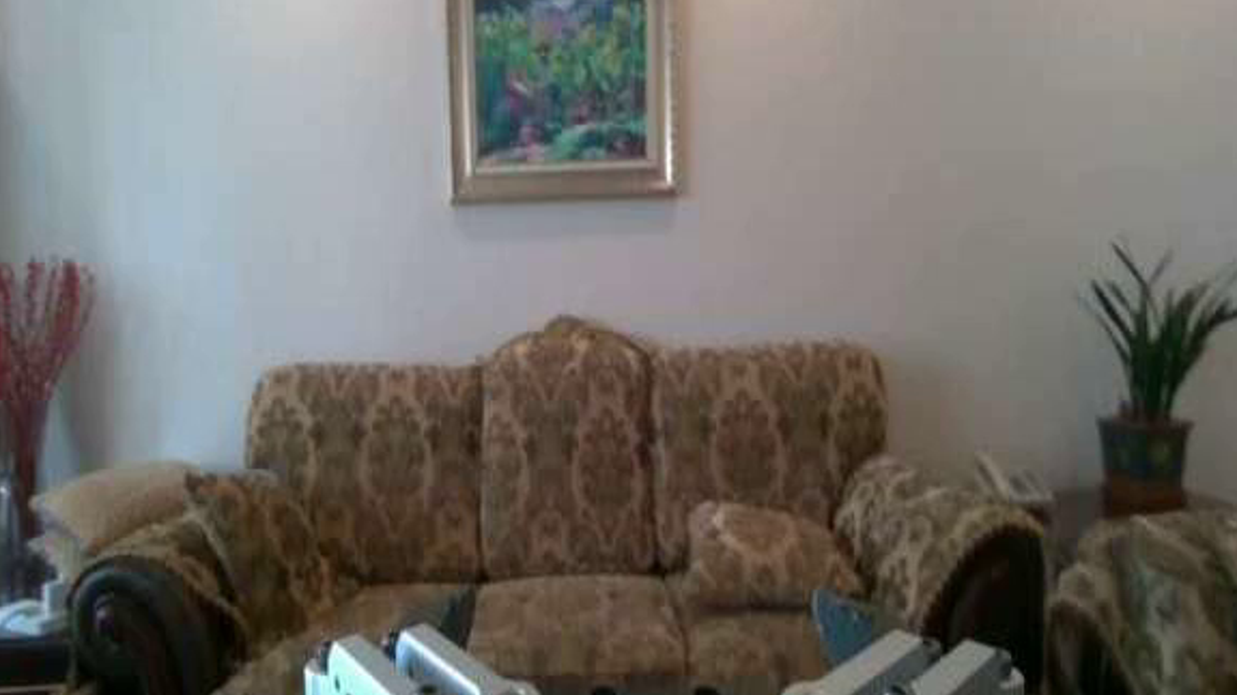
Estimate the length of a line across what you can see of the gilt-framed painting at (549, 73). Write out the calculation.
Real span ≈ 77.8 cm
Opposite edges: (451, 76), (673, 70)
Apparent span = √((673 − 451)² + (76 − 70)²) = 222 px
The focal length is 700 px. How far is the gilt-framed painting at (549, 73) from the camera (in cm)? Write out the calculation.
Distance from the camera = focal length × real span / apparent span = 700 × 77.8 / 222 = 245.3 cm
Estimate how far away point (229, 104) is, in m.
2.45
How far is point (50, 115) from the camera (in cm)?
244.2
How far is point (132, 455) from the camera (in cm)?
247.8
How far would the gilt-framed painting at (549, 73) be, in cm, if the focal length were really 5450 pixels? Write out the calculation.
Distance from the camera = focal length × real span / apparent span = 5450 × 77.8 / 222 = 1910.0 cm
